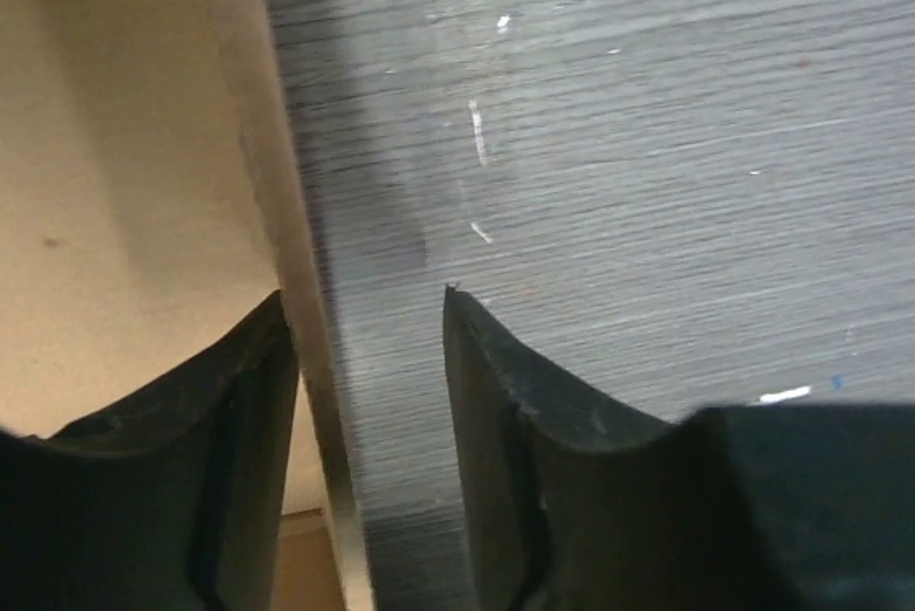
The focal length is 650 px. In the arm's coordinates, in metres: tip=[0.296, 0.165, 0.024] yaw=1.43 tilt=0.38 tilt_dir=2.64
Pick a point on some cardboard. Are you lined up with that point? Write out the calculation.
Cardboard: at (71, 224)
Going straight down, the gripper lands at: (360, 268)
Gap right in the picture ~ -0.063 m
Gap up in the picture ~ 0.019 m
Picture right, in the arm's axes = (cos(yaw), sin(yaw)) = (cos(1.43), sin(1.43)) = (0.140, 0.990)
Picture up, in the arm's axes = (-sin(yaw), cos(yaw)) = (-0.990, 0.140)
Move = gap right * picture right + gap up * picture up = -0.063 * (0.140, 0.990) + 0.019 * (-0.990, 0.140) = (-0.028, -0.060) m
New position = tip + move = (0.296, 0.165) + (-0.028, -0.060) = (0.268, 0.105) m
Length of the move = sqrt((-0.028)**2 + (-0.060)**2) = 0.066 m
Lined up (within 0.02 m)? 0.066 >= 0.02, so no
